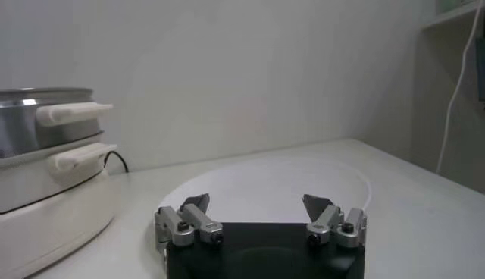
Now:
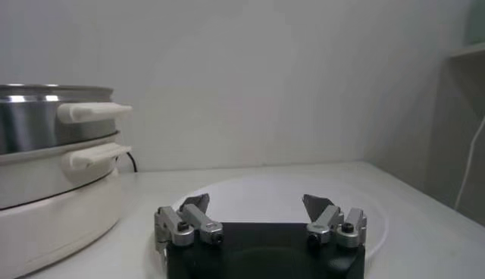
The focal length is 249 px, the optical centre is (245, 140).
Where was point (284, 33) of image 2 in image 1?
[260, 18]
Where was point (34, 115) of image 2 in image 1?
[12, 120]
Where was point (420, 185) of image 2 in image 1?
[405, 155]
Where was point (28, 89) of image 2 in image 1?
[3, 95]
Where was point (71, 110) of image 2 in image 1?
[50, 112]
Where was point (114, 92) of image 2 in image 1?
[94, 92]
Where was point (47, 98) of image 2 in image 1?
[24, 102]
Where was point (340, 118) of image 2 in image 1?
[323, 98]
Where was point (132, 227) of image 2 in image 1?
[128, 222]
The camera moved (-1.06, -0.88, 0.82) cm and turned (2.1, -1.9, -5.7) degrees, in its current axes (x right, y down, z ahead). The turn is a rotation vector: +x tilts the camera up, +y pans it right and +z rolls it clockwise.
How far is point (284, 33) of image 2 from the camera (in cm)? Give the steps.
Match in image 1: (260, 18)
Lens distortion: small
Corrected for the turn = (260, 18) rotated by (-2.1, 1.9, 5.7) degrees = (279, 31)
Shift in x = 279 - 284 = -5 px, too small to triangulate
Estimated depth ≈ 65.7 cm
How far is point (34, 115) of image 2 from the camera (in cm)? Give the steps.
Match in image 1: (12, 120)
Lens distortion: small
Corrected for the turn = (12, 120) rotated by (-2.1, 1.9, 5.7) degrees = (30, 108)
Shift in y = 108 - 115 = -7 px, too small to triangulate
Estimated depth ≈ 27.6 cm
